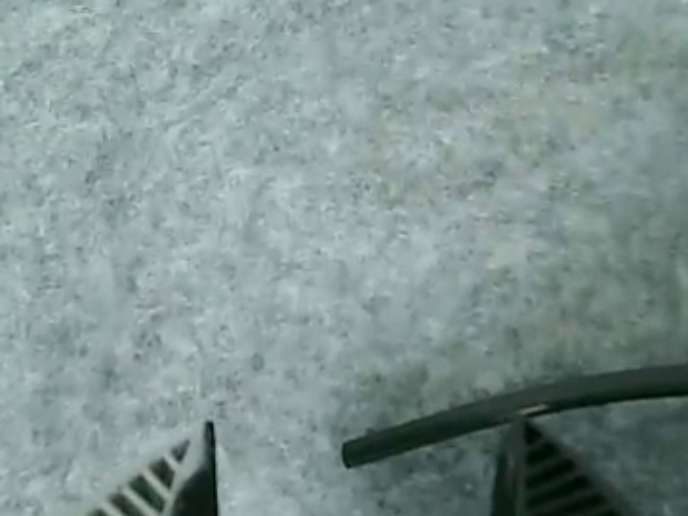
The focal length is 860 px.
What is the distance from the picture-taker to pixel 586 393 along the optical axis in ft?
0.519

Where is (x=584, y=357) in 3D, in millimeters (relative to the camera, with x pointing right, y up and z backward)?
(45, -19, -162)

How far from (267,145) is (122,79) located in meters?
0.046

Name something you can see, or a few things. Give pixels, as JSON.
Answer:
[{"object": "black cable", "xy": [656, 383]}]

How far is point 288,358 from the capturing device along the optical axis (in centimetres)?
17.7

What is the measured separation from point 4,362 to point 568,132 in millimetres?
134

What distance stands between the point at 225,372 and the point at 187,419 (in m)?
0.013

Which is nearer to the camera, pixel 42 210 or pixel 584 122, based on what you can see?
pixel 584 122

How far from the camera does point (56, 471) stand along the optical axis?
181mm

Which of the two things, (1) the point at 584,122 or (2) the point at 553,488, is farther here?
(1) the point at 584,122

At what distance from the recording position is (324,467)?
6.58 inches

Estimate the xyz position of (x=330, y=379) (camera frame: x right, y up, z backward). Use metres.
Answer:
(-0.003, -0.025, -0.173)

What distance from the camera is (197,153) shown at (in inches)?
7.90

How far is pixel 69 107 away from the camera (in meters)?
0.215

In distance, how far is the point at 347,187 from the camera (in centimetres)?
18.8

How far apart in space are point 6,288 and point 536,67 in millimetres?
130

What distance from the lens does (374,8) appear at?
203 mm
